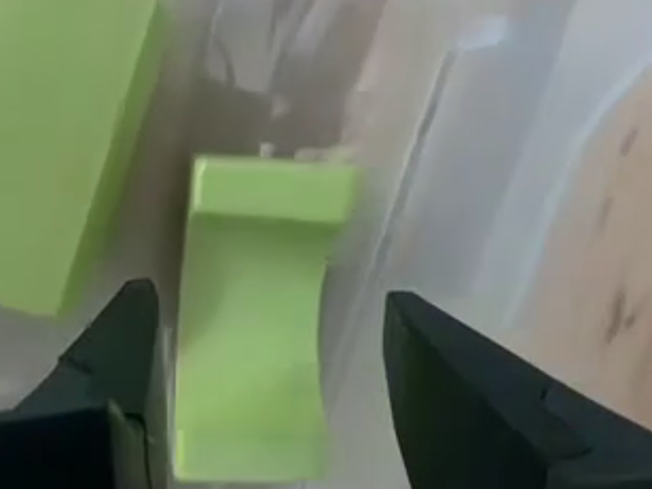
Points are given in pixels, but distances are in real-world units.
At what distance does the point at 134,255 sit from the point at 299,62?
0.057 m

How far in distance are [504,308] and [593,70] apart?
59mm

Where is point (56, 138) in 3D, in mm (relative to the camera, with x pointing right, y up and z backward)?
(-46, 18, -111)

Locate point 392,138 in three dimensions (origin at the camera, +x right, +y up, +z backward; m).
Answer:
(0.015, 0.024, -0.158)

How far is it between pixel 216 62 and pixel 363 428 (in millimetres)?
91

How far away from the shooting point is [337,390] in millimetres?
163

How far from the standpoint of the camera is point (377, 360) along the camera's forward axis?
16.4cm

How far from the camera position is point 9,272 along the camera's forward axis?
4.43 inches

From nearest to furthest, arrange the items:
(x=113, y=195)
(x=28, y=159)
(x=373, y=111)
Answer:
1. (x=28, y=159)
2. (x=113, y=195)
3. (x=373, y=111)

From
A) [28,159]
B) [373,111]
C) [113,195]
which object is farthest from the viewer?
[373,111]

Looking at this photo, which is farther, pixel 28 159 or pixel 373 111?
pixel 373 111

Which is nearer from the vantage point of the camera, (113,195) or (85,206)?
(85,206)

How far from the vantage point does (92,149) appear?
11.3 cm

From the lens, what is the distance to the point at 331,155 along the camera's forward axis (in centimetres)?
15.6

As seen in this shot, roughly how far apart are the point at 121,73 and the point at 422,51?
0.073 m

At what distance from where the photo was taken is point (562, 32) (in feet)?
0.524

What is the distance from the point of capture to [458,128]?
0.524 feet

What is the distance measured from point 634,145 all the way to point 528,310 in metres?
0.045

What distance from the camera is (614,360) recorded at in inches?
6.84

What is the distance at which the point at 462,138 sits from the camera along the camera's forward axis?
0.160 meters

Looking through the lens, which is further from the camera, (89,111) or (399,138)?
(399,138)

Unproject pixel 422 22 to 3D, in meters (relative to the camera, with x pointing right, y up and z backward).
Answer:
(0.022, 0.050, -0.155)

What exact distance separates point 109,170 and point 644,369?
135 millimetres
